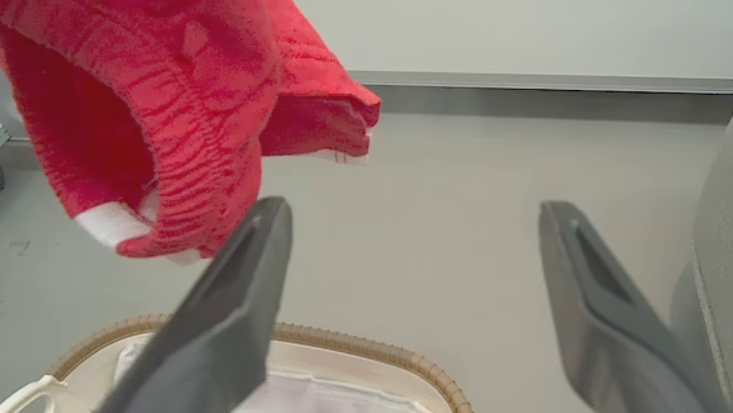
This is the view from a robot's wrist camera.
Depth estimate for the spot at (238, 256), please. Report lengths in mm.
The camera is separated from the spot at (238, 256) by 97 millimeters.
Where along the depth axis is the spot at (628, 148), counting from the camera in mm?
Looking through the camera, the spot at (628, 148) is about 701 millimeters away.
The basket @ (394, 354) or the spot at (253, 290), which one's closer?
Of the two, the spot at (253, 290) and the basket @ (394, 354), the one nearest the camera is the spot at (253, 290).
